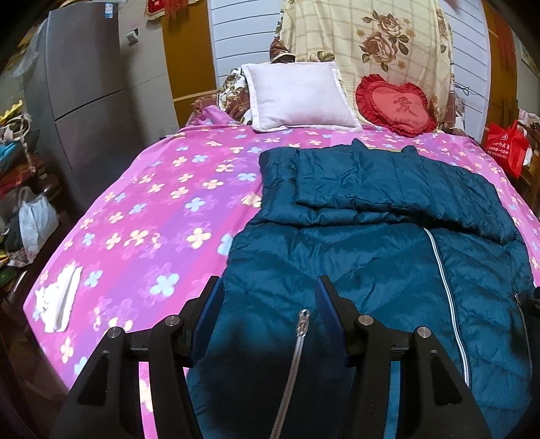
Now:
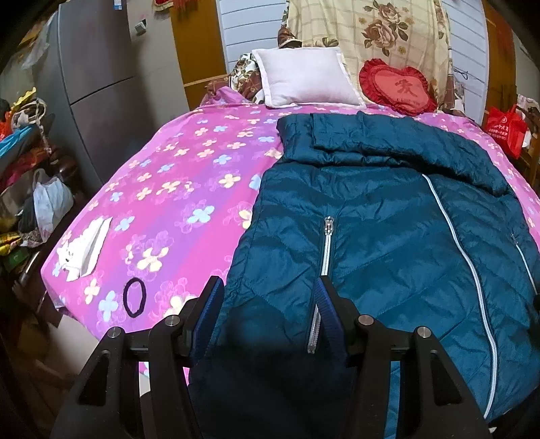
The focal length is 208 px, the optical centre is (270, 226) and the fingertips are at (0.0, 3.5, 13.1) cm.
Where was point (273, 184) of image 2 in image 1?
[243, 257]
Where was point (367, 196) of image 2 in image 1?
[356, 274]
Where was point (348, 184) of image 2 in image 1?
[334, 258]
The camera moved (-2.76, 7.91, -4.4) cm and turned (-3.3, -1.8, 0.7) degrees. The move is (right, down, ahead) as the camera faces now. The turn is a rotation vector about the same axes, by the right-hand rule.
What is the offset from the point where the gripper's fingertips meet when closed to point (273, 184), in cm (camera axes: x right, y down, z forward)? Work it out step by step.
Match in image 1: (243, 257)
Lens distortion: small
Corrected for the turn = (243, 257) rotated by (3.3, 1.8, -0.7) degrees = (250, 245)
Disparity in y = 245 - 184 = 61 px
Pixels from centre = 245 - 226 = 19 px
Depth = (focal length * move down - pixels from centre * move ahead) / disparity = (208 * 7.91 - 19 * (-4.4)) / 61 = (1645.28 - (-83.6)) / 61 = 1728.88 / 61 = 28.3 cm
Right of the camera: about 0.5 cm
Down from the camera: about -5.9 cm
From the fingertips = (right, down, depth) - fingertips = (0.5, -5.9, 28.3) - (0.0, 3.5, 13.1) = (0.5, -9.4, 15.2) cm
Between the fingers? no
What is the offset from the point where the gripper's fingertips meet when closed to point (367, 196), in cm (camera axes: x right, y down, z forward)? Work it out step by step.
Match in image 1: (356, 274)
Lens distortion: too large to triangulate
Depth by eye: about 24.5 cm
Right of the camera: about 12.6 cm
Down from the camera: about -3.9 cm
From the fingertips = (right, down, depth) - fingertips = (12.6, -3.9, 24.5) - (0.0, 3.5, 13.1) = (12.6, -7.4, 11.4) cm
Between the fingers? no
